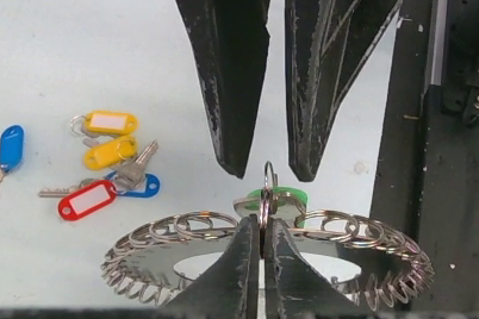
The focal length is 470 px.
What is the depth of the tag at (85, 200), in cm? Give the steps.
True size: about 4.8 cm
Edges: (59, 214), (113, 186)
Size in the image = sqrt((113 - 59)^2 + (214 - 186)^2) = 61 px
Distance from the camera = focal length * true size / size in the image = 470 * 4.8 / 61 = 37.0 cm
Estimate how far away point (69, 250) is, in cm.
37.4
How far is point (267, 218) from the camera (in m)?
0.147
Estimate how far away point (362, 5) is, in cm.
16.3
